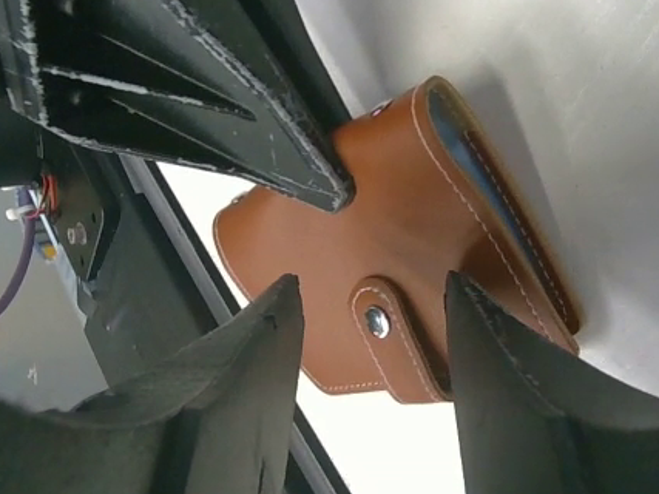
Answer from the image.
> the brown wallet at column 409, row 224 vs the spot at column 462, row 493, which is further away
The spot at column 462, row 493.
> How far off is the spot at column 598, row 270 from whoever took this picture? Round it.
6 in.
> Tell me whether the spot at column 255, row 124 is closer to the camera than the spot at column 178, row 317. Yes or no?
Yes.
> Of the spot at column 327, row 3 and the spot at column 277, row 124, which has the smaller depth?
The spot at column 277, row 124.
> The spot at column 462, row 493 from the brown wallet at column 409, row 224, distance? Round it.
4 in.
